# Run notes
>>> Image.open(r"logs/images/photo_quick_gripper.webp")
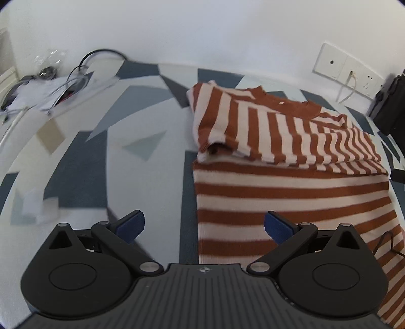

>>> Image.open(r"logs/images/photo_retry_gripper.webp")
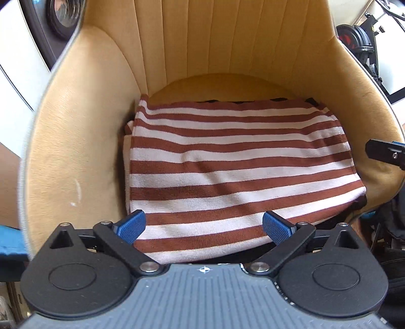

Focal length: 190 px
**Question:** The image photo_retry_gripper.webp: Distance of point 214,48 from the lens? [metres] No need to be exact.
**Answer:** 0.32 metres

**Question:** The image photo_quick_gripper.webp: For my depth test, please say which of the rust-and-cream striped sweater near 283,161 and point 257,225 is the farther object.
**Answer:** the rust-and-cream striped sweater near 283,161

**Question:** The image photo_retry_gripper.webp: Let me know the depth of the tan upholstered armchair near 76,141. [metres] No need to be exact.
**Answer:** 0.15 metres

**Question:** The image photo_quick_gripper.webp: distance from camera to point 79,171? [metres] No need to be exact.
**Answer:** 0.21 metres

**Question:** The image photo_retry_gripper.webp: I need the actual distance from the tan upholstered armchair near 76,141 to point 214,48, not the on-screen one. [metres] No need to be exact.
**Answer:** 0.31 metres

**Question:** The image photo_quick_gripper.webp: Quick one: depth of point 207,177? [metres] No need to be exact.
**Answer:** 0.21 metres

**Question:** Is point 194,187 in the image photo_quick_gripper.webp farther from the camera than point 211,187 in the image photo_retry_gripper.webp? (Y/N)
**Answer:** N

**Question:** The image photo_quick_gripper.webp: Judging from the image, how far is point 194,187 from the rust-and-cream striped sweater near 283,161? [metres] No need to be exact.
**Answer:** 0.12 metres

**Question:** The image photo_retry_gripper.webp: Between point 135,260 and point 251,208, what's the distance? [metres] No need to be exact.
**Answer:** 0.20 metres

